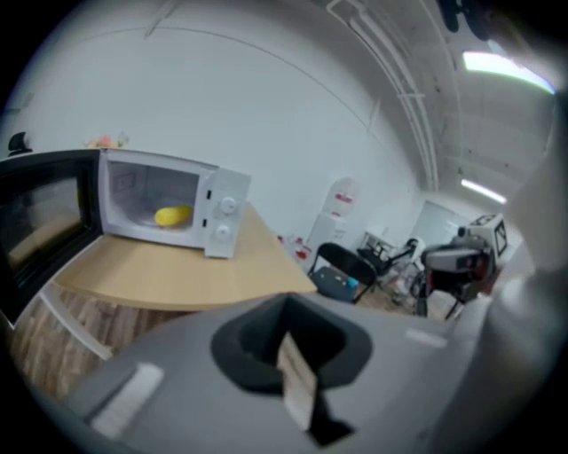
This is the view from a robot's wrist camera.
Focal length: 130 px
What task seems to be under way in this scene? The robot or gripper seems to be putting a yellow item into a microwave or taking it out.
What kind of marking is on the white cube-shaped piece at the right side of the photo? It has a black-and-white square marker pattern on it.
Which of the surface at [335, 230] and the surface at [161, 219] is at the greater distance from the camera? the surface at [335, 230]
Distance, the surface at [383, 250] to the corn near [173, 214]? about 271.3 cm
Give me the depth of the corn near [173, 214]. about 31.2 cm
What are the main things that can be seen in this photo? An open white microwave with a yellow item inside, a wooden-topped table, a black folding chair, ceiling lights and part of a robot or gripper are in view.
